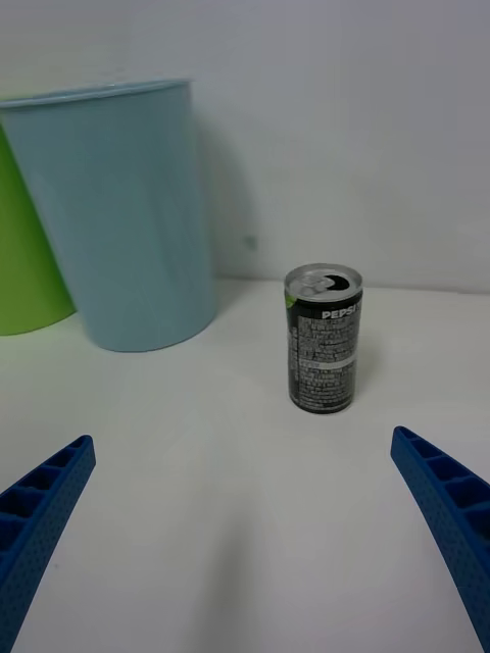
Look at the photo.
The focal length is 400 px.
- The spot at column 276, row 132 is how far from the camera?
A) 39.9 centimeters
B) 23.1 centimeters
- A
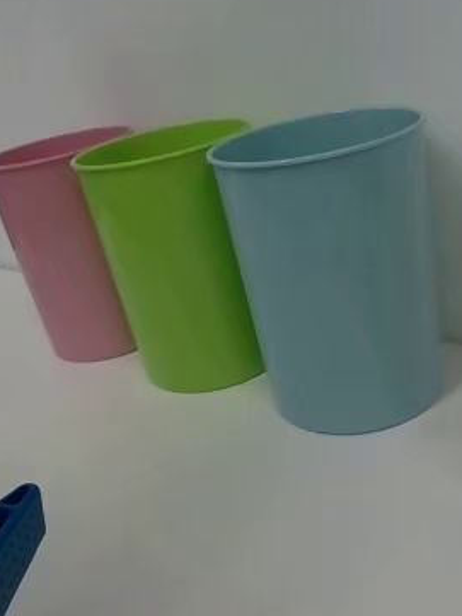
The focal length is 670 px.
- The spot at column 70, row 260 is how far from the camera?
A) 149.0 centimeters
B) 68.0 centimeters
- B
